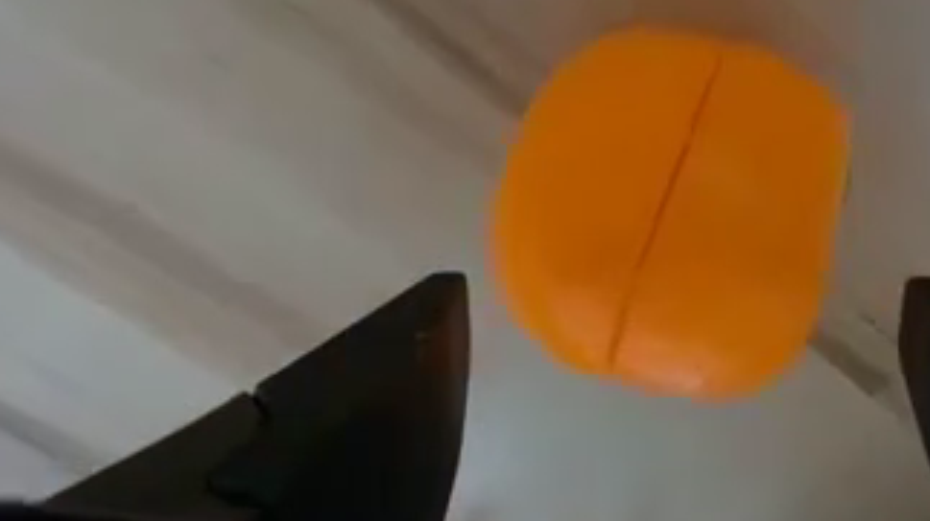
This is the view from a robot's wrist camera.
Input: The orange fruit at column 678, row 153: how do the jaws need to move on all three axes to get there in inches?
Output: left: 0.0, up: 0.6, forward: 0.6
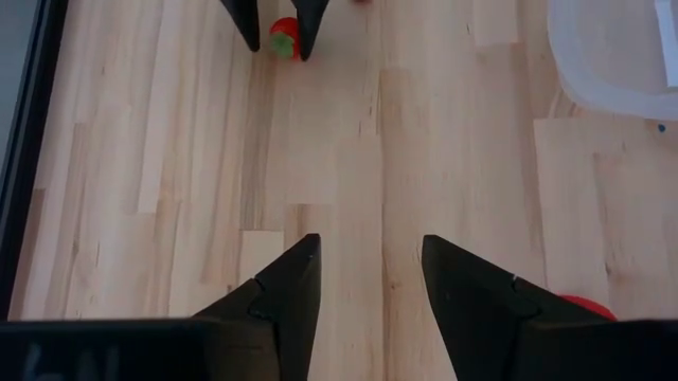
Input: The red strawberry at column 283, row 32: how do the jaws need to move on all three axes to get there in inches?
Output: left: 2.7, up: 3.5, forward: 10.6
